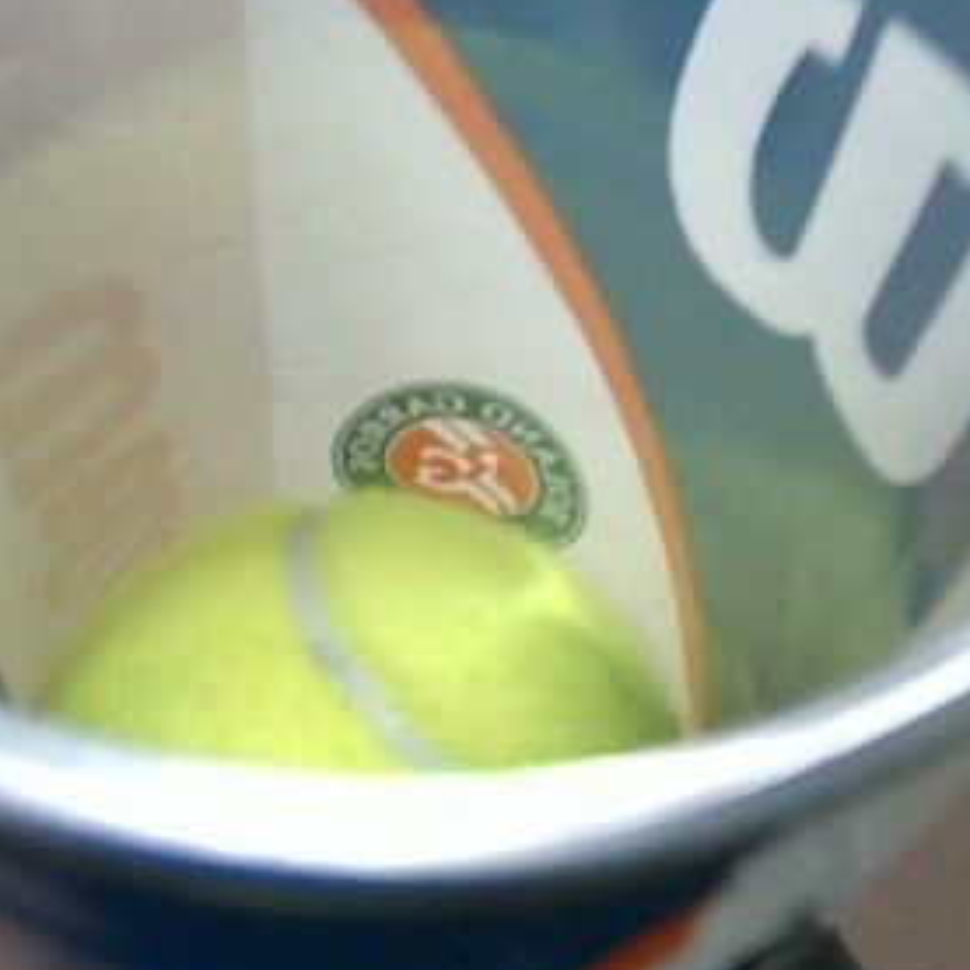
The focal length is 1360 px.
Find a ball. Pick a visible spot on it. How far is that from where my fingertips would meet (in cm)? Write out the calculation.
Where the fingertips would meet: at (311, 902), depth: about 16.4 cm
Ball: at (369, 642), depth: about 18.6 cm
Forward = object depth - fingertip depth = 18.6 - 16.4 = 2.2 cm
Right of the fingertips: about 0.7 cm
Down from the fingertips: about -2.8 cm
Straight-line distance = sqrt(forward^2 + right^2 + down^2) = sqrt(2.2^2 + 0.7^2 + (-2.8)^2) = 3.6 cm
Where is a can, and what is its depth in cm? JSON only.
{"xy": [873, 201], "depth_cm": 14.3}
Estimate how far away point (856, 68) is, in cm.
13.8
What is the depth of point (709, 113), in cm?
14.9
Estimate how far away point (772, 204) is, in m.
0.15
